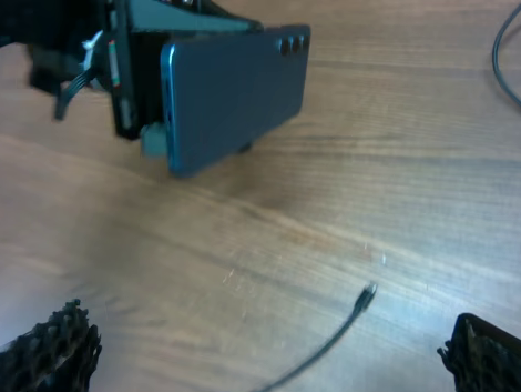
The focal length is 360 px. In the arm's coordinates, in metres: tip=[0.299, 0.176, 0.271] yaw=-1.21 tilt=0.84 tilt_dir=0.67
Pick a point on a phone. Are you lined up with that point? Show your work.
Phone: at (233, 76)
Going straight down, the gripper lands at: (373, 333)
Error right in the picture ≈ -0.050 m
Error up in the picture ≈ 0.144 m
Picture right, in the arm's axes = (cos(yaw), sin(yaw)) = (cos(-1.21), sin(-1.21)) = (0.353, -0.936)
Picture up, in the arm's axes = (-sin(yaw), cos(yaw)) = (0.936, 0.353)
Move = error right · picture right + error up · picture up = -0.050 · (0.353, -0.936) + 0.144 · (0.936, 0.353) = (0.117, 0.098) m
Goal = tip + move = (0.299, 0.176) + (0.117, 0.098) = (0.416, 0.274) m
Distance to move = √(0.117² + 0.098²) = 0.153 m
Lined up (within 0.02 m)? 0.153 ≥ 0.02, so no
